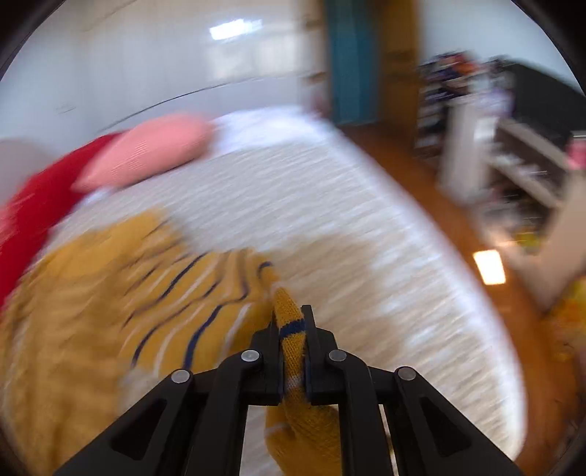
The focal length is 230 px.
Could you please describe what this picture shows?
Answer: A black gripper is holding part of a tan cloth item with dark blue and white stripes above a bed, with red and pink cushions at the far left and a blurry room behind.
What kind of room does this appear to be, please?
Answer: It appears to be a bedroom.
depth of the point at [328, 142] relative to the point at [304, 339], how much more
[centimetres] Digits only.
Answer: 44.1
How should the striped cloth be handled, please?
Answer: Grip a fold and lift gently.
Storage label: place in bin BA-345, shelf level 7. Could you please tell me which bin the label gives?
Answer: The label gives bin BA-345.
